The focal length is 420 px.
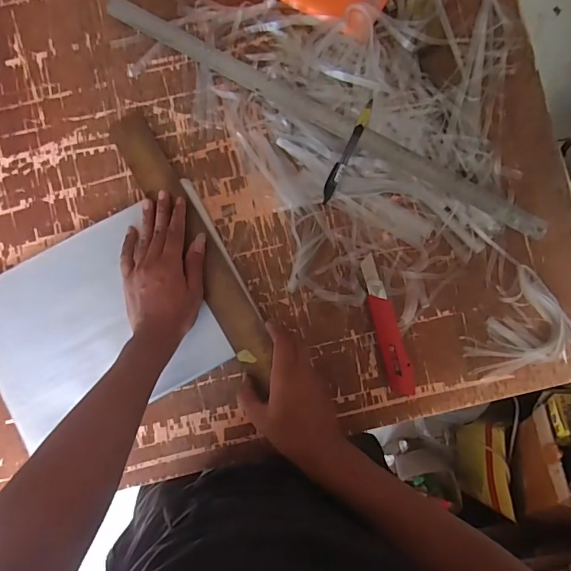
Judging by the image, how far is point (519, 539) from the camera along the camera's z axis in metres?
1.04

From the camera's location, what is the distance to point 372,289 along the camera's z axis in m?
0.53

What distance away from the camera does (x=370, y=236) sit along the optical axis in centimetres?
54.2

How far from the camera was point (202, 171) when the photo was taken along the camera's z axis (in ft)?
1.82

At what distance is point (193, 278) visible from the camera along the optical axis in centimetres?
51.0

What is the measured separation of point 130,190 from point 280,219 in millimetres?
200

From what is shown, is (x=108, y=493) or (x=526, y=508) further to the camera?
(x=526, y=508)

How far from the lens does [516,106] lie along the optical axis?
0.56 m

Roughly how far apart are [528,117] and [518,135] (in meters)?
0.03

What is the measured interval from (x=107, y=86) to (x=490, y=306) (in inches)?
22.80

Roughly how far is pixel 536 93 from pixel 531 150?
3.06 inches

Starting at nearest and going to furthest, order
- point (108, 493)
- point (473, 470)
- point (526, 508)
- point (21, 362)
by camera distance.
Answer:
point (108, 493) < point (21, 362) < point (526, 508) < point (473, 470)

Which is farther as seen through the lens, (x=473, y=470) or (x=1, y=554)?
(x=473, y=470)

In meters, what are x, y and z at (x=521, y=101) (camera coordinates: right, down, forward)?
(0.310, -0.242, 0.556)

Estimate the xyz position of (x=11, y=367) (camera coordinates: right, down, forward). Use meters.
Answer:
(-0.347, 0.104, 0.535)

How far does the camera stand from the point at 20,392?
0.53m

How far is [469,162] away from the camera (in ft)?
1.78

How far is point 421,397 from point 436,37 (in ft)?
1.52

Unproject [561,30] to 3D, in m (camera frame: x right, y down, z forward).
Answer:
(0.693, -0.642, 1.065)

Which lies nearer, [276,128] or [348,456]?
[348,456]

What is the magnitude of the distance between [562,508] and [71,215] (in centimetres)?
105.0

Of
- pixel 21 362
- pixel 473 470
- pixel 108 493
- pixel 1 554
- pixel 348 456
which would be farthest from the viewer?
pixel 473 470

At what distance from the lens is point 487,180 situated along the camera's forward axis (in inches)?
20.88
